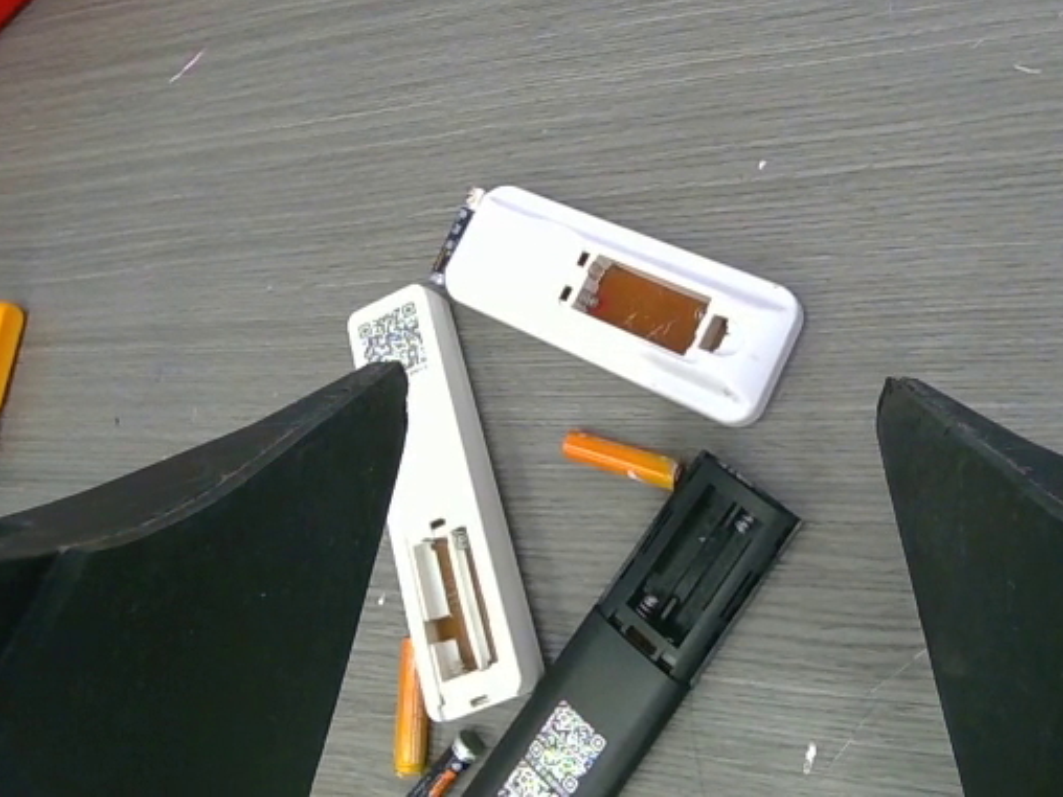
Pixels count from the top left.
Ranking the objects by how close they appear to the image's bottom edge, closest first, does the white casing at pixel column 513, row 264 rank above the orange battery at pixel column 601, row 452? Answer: no
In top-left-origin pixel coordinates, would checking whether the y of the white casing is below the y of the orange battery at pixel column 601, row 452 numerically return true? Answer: yes
